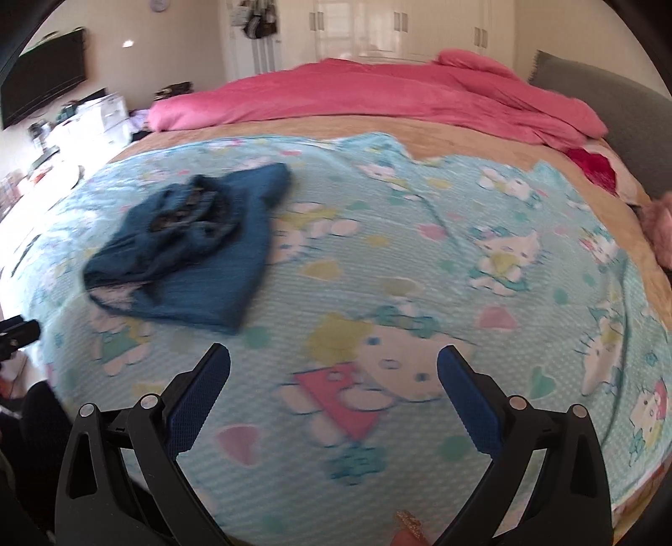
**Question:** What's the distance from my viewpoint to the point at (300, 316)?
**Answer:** 17.1 cm

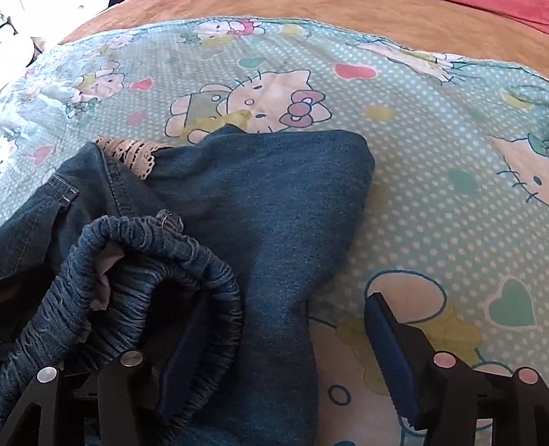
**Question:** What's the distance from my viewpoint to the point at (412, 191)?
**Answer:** 14.9 cm

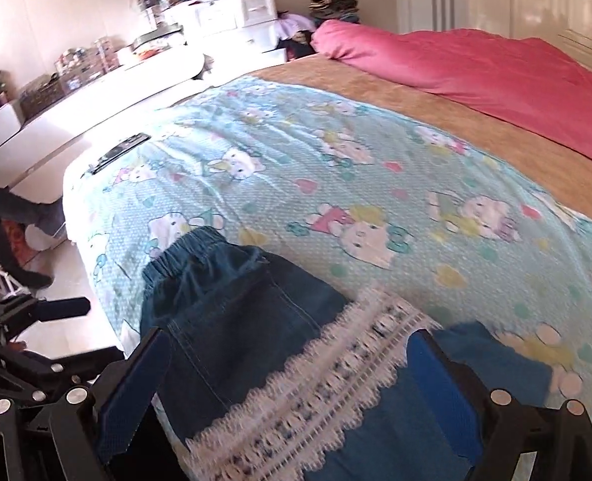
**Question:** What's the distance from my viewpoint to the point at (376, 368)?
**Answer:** 19.9 cm

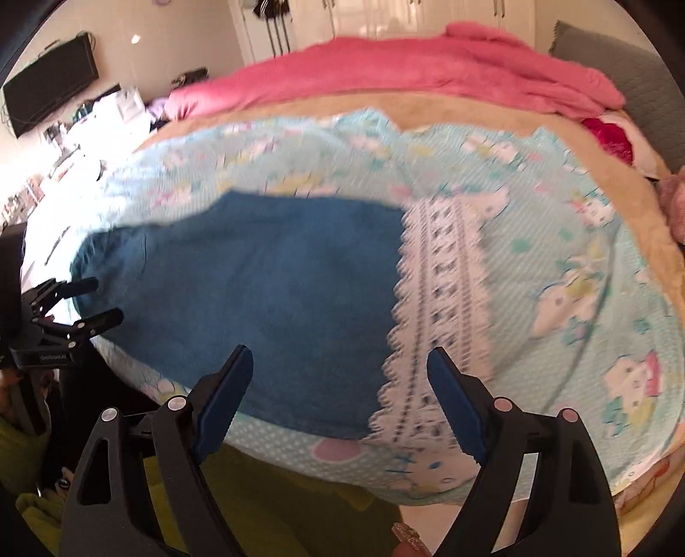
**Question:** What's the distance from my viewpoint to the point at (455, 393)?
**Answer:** 8.0 cm

